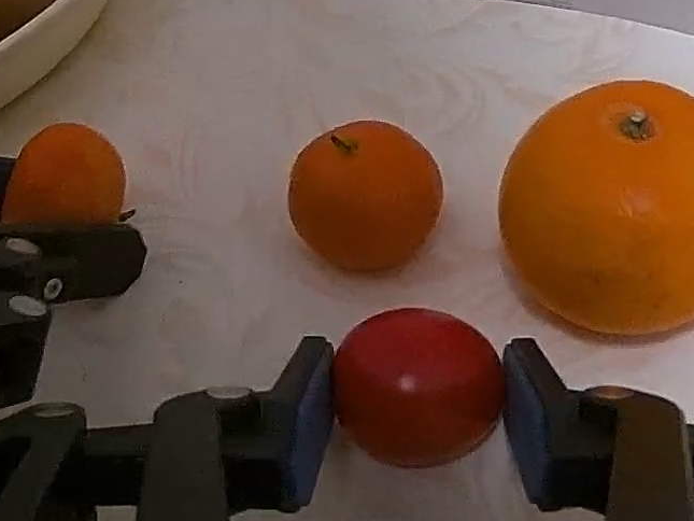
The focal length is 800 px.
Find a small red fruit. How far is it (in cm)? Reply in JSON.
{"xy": [419, 385], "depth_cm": 12.8}
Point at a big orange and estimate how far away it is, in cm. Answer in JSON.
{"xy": [628, 206], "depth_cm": 15.4}
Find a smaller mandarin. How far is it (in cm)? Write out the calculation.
Location: (365, 195)
Opposite edges: (286, 198), (443, 198)
Apparent span = 443 - 286 = 157 px
Physical span ≈ 3.7 cm
Depth = focal length · physical span / apparent span = 800 · 3.7 / 157 = 18.9 cm
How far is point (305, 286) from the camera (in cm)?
19.3
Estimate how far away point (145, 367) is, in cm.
17.9
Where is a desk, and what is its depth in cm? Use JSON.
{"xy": [295, 44], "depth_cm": 26.9}
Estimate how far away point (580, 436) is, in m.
0.10
